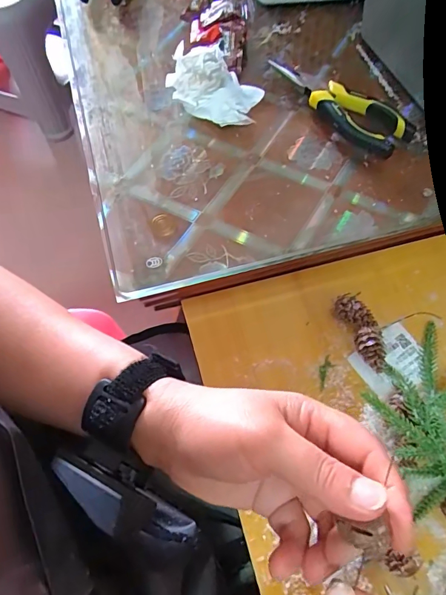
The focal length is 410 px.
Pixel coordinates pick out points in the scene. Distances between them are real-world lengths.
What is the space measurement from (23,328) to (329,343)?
234 millimetres

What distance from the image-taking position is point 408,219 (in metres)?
0.358

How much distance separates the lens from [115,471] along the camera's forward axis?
0.810 feet

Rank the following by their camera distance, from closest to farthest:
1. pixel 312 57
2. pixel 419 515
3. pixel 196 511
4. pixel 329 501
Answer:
pixel 329 501, pixel 419 515, pixel 196 511, pixel 312 57

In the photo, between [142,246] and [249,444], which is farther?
[142,246]

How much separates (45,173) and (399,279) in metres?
1.026

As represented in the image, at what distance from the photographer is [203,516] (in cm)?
33.3

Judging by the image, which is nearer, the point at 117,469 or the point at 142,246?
the point at 117,469

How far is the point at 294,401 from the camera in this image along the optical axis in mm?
230

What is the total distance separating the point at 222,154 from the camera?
1.279 ft

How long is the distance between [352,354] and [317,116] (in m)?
0.235

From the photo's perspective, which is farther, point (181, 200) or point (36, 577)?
point (181, 200)

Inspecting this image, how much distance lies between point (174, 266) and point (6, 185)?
3.351 feet

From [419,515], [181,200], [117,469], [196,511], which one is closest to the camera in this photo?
[117,469]

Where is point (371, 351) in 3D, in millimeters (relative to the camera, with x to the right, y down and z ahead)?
(116, 43, 325)

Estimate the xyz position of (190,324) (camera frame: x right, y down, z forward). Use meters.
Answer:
(-0.027, 0.023, 0.350)

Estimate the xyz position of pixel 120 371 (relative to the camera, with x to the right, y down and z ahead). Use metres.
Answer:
(-0.062, 0.045, 0.251)

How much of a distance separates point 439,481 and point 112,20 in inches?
21.60

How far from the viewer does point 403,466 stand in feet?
0.942

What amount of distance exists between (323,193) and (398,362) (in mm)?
159

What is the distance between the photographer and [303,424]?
223 millimetres

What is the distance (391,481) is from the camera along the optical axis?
199mm

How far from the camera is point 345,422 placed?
22.2 cm
